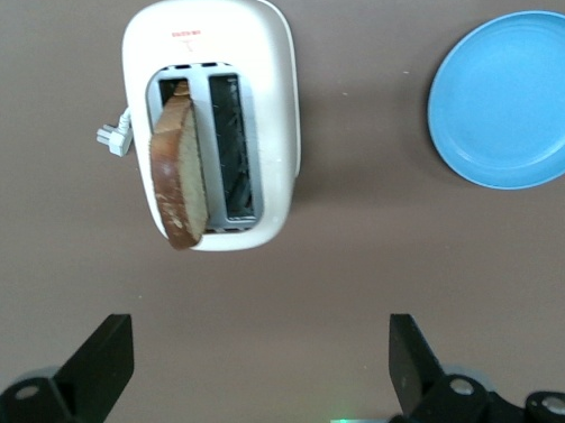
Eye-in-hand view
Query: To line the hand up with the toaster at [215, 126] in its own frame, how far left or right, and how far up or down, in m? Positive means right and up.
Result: -0.053, 0.071
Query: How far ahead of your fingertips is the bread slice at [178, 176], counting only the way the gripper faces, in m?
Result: 0.139
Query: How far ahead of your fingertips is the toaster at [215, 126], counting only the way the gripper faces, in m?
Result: 0.210
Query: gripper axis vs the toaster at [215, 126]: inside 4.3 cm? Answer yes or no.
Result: no
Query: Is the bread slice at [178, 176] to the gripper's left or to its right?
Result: left
